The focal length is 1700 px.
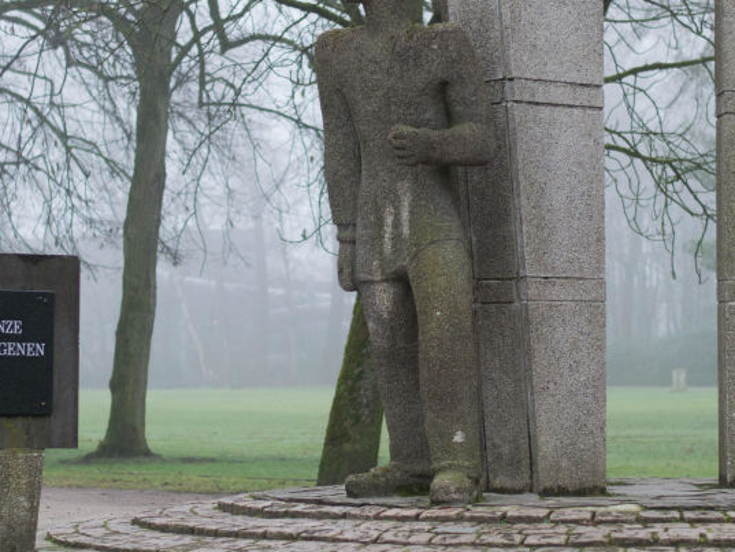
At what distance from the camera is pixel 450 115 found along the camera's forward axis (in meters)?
9.04

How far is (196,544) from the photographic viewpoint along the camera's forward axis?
27.0ft

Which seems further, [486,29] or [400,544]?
[486,29]

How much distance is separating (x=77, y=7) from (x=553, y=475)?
10.9 metres

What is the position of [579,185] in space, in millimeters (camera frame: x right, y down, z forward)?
(1183, -504, 9482)

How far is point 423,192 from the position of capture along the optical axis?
8.95m

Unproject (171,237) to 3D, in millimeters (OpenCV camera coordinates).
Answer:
(-3073, -602, 26729)

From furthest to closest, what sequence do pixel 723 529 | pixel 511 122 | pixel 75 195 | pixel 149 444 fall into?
pixel 149 444
pixel 75 195
pixel 511 122
pixel 723 529

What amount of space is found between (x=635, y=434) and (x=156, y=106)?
12.1 meters

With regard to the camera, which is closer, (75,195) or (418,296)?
(418,296)

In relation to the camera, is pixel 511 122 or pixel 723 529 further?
pixel 511 122

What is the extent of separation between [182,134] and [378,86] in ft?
52.6

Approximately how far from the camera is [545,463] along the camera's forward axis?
9.30m

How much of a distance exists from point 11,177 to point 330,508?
1644cm

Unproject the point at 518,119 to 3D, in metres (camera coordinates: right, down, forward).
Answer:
(0.83, -0.86, 9.36)

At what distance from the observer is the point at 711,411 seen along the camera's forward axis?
136 feet

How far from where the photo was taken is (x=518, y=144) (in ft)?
30.7

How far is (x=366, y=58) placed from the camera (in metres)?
9.11

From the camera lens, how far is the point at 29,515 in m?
8.61

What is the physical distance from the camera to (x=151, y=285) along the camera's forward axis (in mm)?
23120

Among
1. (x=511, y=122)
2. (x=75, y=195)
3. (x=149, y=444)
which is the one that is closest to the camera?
(x=511, y=122)

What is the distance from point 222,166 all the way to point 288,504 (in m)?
16.7

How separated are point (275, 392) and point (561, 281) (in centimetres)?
6609
